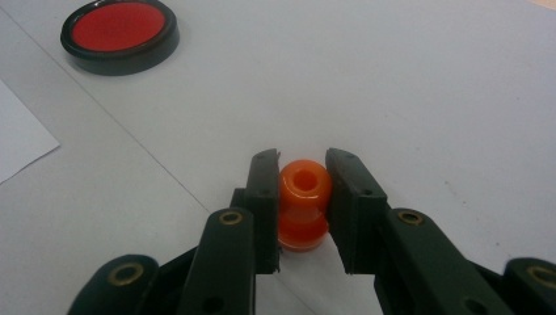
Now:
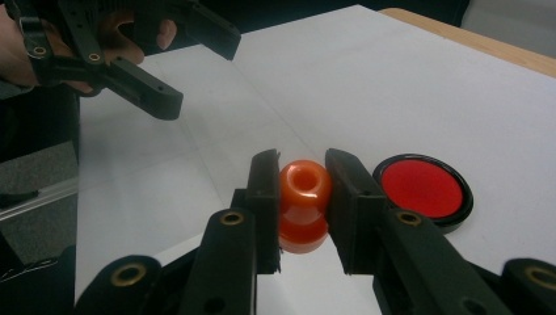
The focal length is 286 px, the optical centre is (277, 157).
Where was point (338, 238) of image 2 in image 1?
on the gripper
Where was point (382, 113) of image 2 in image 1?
out of view
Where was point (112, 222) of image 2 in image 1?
out of view
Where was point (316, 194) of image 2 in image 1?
moved
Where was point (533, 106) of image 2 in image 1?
out of view
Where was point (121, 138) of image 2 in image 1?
out of view
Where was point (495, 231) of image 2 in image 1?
[200, 58]
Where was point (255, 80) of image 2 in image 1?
out of view
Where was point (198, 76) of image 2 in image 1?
out of view
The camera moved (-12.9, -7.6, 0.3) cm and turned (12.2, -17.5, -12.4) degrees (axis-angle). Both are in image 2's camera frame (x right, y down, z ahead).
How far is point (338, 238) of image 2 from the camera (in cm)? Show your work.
In image 1: it moves with the camera, so can't triangulate
Depth by eye ≈ 8.4 cm
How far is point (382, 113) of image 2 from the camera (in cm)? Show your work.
In image 1: out of view, so can't triangulate
Depth by eye ≈ 29.7 cm
